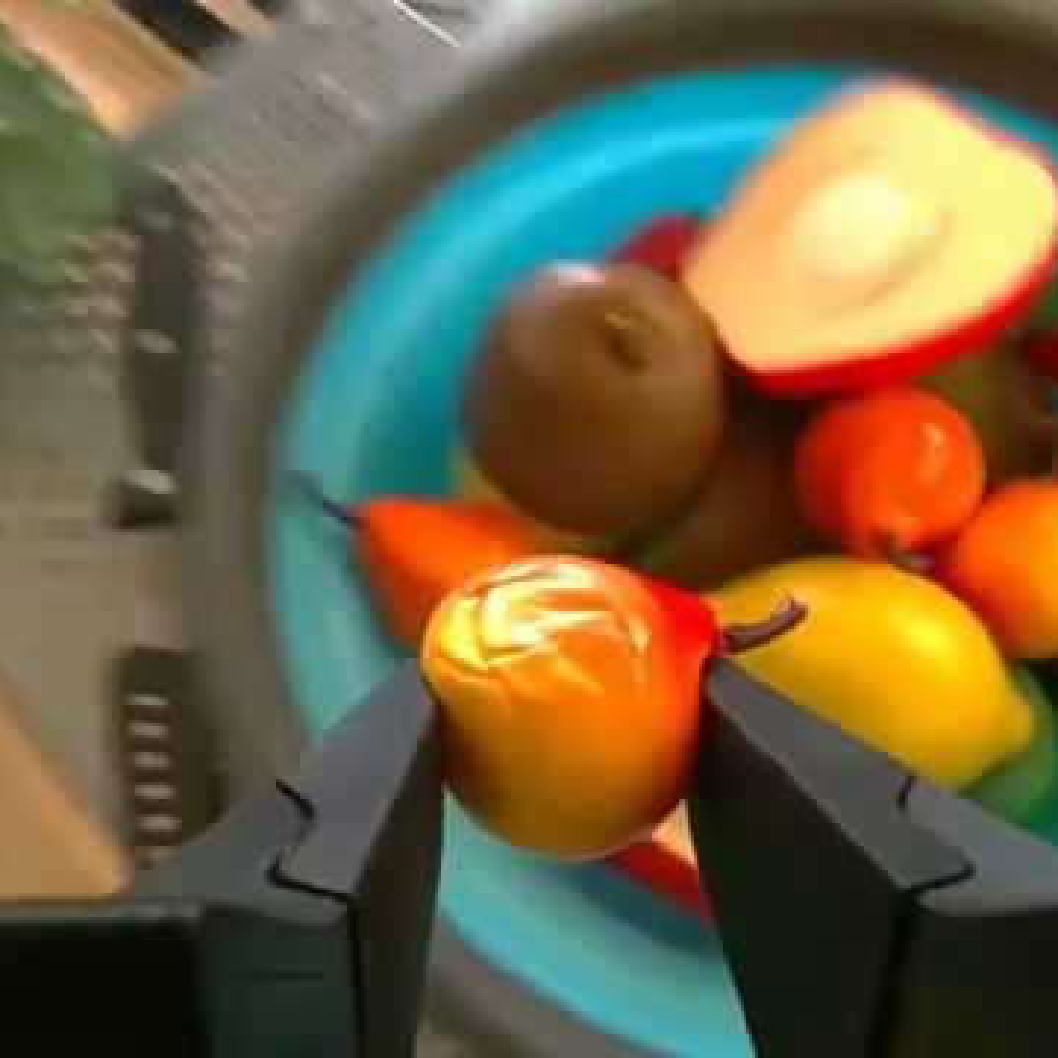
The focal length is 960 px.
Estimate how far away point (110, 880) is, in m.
0.341
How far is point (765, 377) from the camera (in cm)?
16.3
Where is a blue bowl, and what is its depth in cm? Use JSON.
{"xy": [327, 636], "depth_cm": 16.1}
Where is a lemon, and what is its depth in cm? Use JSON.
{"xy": [874, 674], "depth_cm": 15.1}
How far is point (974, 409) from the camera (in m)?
0.168
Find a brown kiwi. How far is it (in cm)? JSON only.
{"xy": [598, 398], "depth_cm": 16.0}
